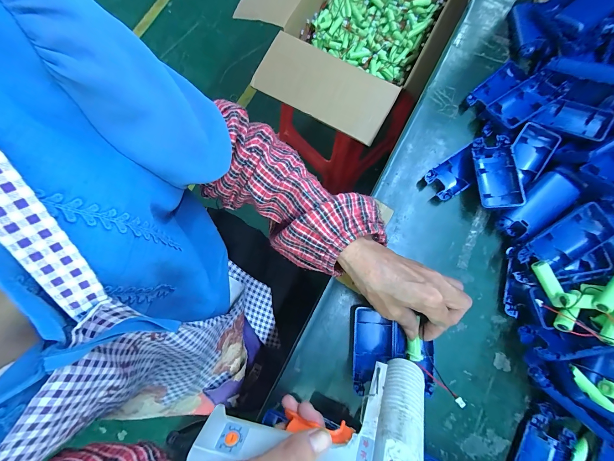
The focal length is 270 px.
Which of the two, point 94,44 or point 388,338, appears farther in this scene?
point 388,338

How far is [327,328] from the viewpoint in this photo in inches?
12.61

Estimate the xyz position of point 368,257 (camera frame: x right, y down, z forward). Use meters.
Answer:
(0.059, 0.026, 0.263)

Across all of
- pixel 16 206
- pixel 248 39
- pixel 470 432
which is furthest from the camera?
pixel 248 39

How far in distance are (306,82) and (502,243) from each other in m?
0.43

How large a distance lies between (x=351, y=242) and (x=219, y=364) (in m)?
0.29

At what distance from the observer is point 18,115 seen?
0.14 metres

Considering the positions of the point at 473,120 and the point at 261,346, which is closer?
the point at 473,120

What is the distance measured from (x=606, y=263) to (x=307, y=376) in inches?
13.40

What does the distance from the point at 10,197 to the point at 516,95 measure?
48.5cm

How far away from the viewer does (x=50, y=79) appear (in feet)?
0.51

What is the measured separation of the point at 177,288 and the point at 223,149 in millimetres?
147

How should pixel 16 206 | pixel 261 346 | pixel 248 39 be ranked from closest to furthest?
pixel 16 206, pixel 261 346, pixel 248 39

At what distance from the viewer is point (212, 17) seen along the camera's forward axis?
114.4 cm

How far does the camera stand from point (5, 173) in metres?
0.14

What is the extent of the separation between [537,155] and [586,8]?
0.599ft

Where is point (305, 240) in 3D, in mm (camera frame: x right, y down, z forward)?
(-2, 10, 272)

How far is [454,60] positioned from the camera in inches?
15.10

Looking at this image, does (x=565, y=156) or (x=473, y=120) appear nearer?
(x=565, y=156)

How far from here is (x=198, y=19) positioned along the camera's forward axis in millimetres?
1147

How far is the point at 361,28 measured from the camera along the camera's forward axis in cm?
65.9

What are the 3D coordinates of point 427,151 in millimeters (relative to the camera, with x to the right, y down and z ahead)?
(156, -102, 355)

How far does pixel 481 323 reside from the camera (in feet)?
1.04
